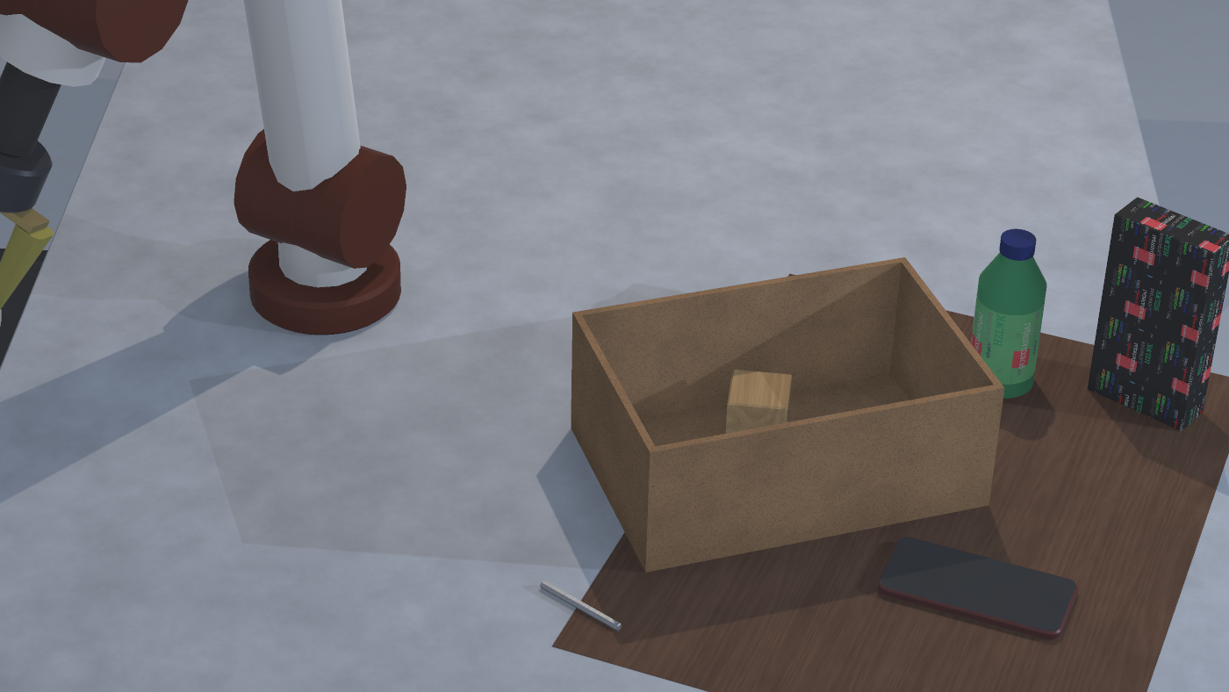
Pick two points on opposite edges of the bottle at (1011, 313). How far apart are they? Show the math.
Actual size ≈ 5.8 cm
Edges: (975, 309), (1042, 317)
Size in the image = √((1042 - 975)² + (317 - 309)²) = 67 px
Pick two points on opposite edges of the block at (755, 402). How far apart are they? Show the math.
Actual size ≈ 5.1 cm
Edges: (728, 401), (788, 405)
Size in the image = √((788 - 728)² + (405 - 401)²) = 60 px
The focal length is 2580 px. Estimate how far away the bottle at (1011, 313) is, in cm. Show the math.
Distance = focal length × actual size / size in the image = 2580 × 5.8 / 67 = 223.3 cm
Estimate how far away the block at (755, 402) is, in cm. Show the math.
Distance = focal length × actual size / size in the image = 2580 × 5.1 / 60 = 219.3 cm
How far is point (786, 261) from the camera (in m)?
2.43
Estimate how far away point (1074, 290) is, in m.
2.40
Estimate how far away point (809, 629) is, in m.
2.00
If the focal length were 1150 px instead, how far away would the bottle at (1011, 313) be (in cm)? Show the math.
Distance = focal length × actual size / size in the image = 1150 × 5.8 / 67 = 99.6 cm
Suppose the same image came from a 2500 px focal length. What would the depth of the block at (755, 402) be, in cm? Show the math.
Distance = focal length × actual size / size in the image = 2500 × 5.1 / 60 = 212.5 cm
